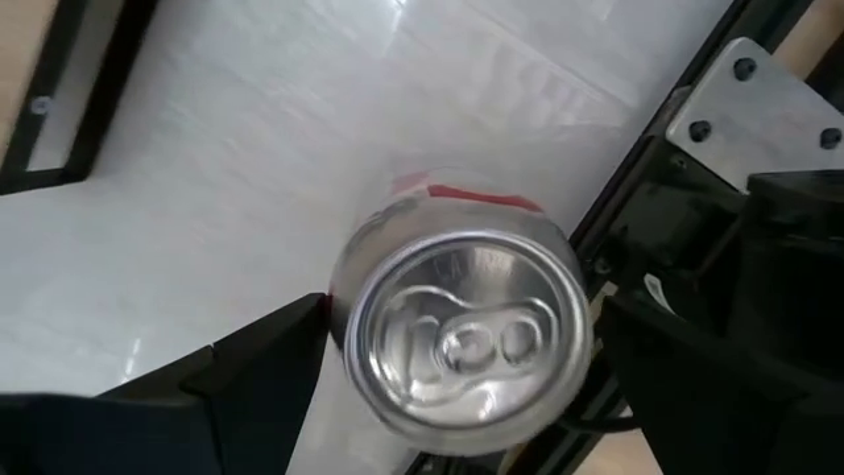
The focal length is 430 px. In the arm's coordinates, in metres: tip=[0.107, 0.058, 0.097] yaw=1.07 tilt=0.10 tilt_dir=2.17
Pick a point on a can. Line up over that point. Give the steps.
Can: pixel (462, 325)
Going straight down, the gripper lands at: (464, 313)
Error right in the picture ≈ -0.003 m
Error up in the picture ≈ 0.007 m (measured parallel to the ground, though from here the point appears below the landing spot)
Picture right, in the arm's axes = (cos(yaw), sin(yaw)) = (cos(1.07), sin(1.07)) = (0.480, 0.877)
Picture up, in the arm's axes = (-sin(yaw), cos(yaw)) = (-0.877, 0.480)
Move = error right × picture right + error up × picture up = -0.003 × (0.480, 0.877) + 0.007 × (-0.877, 0.480) = (-0.008, 0.001) m
Goal = tip + move = (0.107, 0.058) + (-0.008, 0.001) = (0.099, 0.059) m
Length of the move = √((-0.008)² + 0.001²) = 0.008 m
Lined up already (within 0.02 m)? 0.008 < 0.02, so yes
